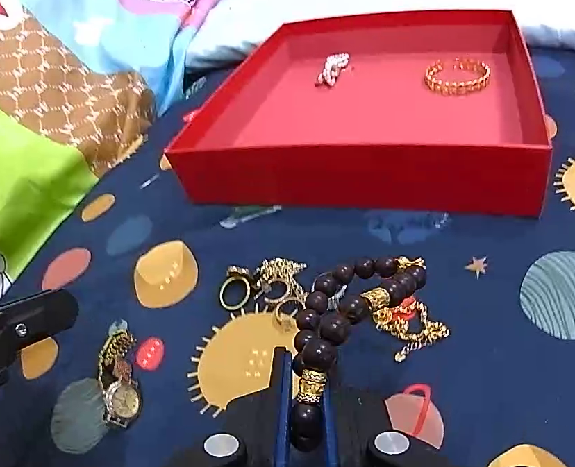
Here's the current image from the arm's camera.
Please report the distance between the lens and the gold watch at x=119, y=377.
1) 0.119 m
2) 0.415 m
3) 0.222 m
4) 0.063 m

3) 0.222 m

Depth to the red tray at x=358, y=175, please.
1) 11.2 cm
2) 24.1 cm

2) 24.1 cm

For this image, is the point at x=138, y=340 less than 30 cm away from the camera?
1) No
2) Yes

2) Yes

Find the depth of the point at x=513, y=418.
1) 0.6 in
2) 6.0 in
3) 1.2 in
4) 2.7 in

2) 6.0 in

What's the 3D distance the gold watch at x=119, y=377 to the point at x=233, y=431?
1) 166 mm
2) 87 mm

1) 166 mm

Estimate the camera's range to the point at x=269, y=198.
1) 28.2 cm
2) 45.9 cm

1) 28.2 cm

